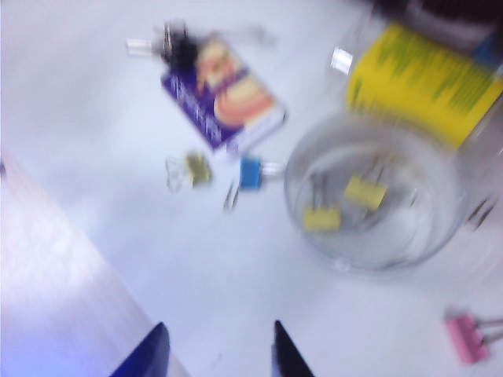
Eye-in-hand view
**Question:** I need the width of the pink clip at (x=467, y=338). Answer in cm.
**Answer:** Around 1.7 centimetres across.

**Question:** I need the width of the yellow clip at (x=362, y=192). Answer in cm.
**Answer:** Around 1.8 centimetres across.

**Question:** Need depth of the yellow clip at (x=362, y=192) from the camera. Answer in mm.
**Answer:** Depth: 251 millimetres.

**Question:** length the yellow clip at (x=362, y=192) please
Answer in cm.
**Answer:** About 2.6 centimetres.

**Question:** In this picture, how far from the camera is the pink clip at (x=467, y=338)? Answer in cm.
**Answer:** It's 21.4 centimetres away.

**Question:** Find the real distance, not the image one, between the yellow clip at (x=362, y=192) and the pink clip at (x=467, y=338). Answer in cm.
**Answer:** Straight line: 10.7 centimetres.

